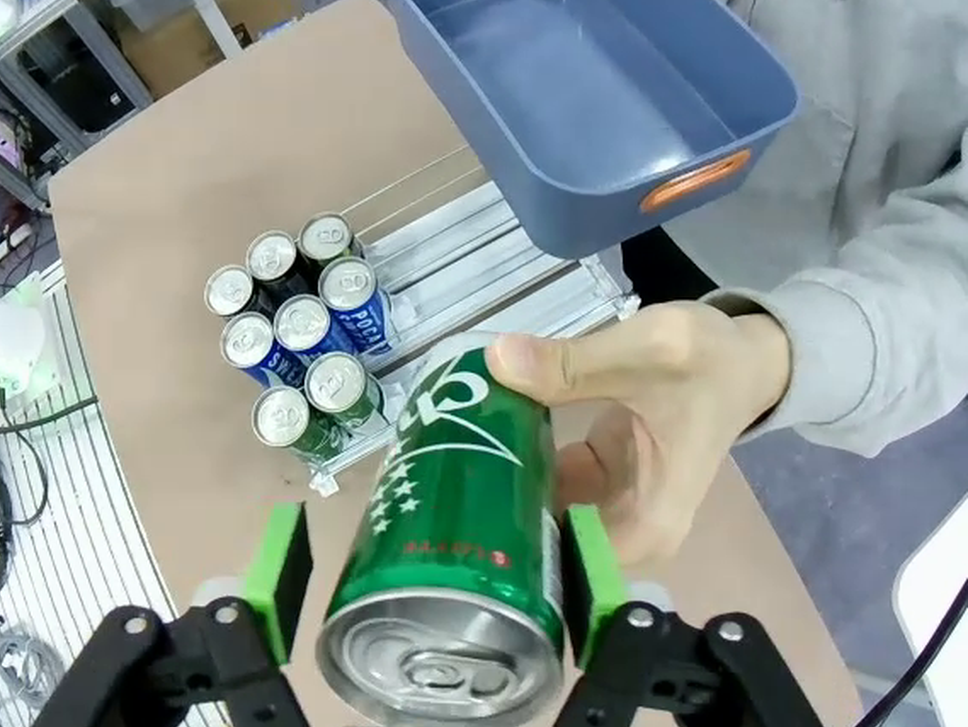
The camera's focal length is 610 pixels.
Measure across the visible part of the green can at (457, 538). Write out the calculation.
True size ≈ 4.2 cm
Opposite edges: (355, 535), (558, 541)
Size in the image = √((558 − 355)² + (541 − 535)²) = 203 px
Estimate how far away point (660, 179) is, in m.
0.317
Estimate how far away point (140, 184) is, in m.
0.787
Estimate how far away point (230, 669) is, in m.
0.087
